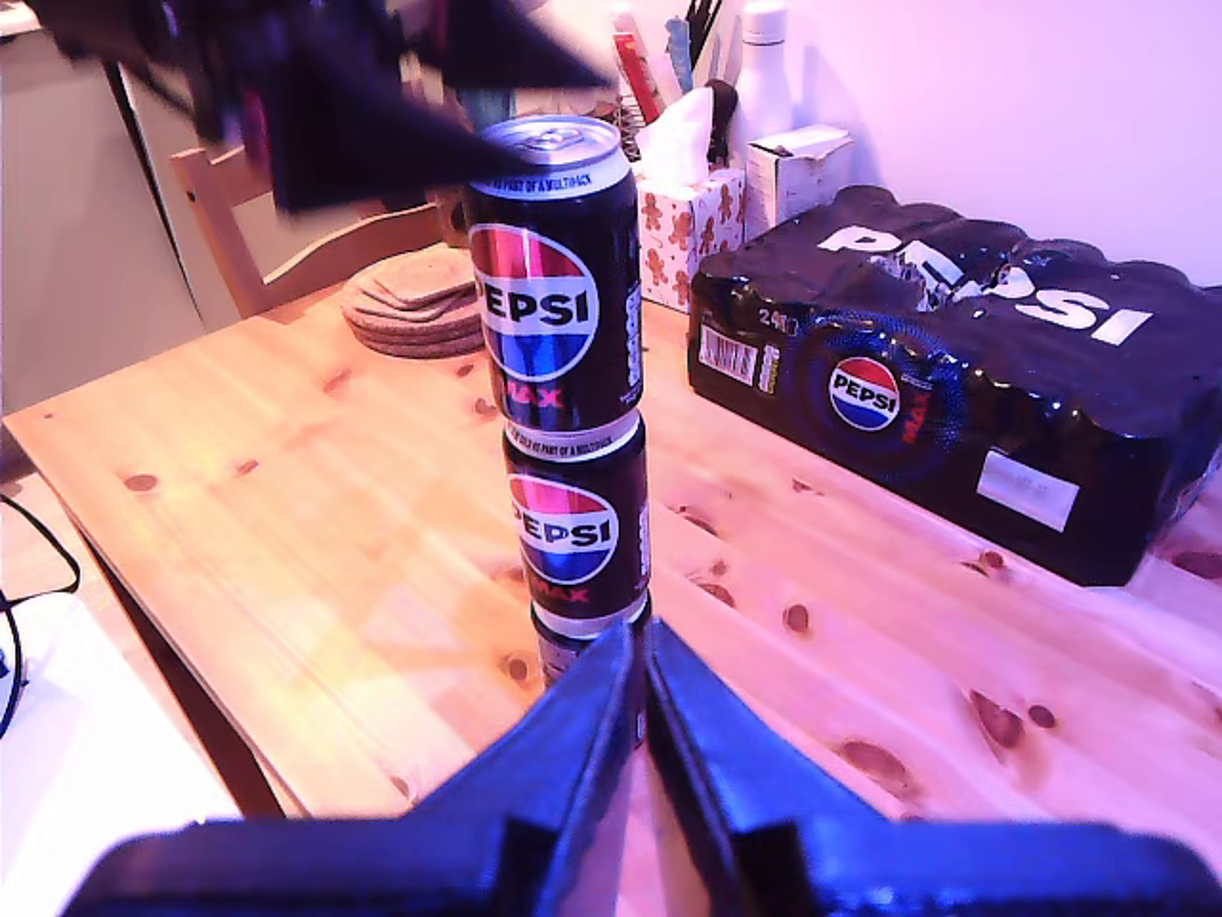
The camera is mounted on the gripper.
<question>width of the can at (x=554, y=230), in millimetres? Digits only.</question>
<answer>59</answer>
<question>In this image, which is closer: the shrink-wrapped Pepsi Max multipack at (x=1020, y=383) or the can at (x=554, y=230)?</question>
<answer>can</answer>
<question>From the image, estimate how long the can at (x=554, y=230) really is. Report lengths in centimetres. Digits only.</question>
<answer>11.5</answer>
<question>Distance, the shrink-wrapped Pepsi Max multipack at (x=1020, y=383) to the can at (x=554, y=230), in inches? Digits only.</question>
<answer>15.4</answer>
